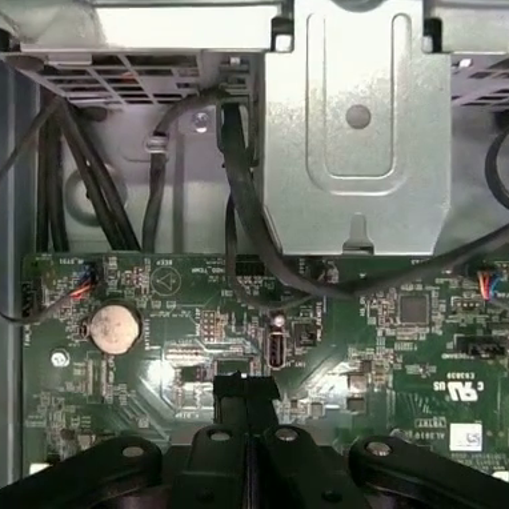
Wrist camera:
Along the image's vertical axis, the round coin battery is displaced from the metal drive cage in this direction: down.
the depth move for the metal drive cage to reach the round coin battery, relative to the camera, is farther
The round coin battery lies, in relation to the metal drive cage, on the left side of it in the image.
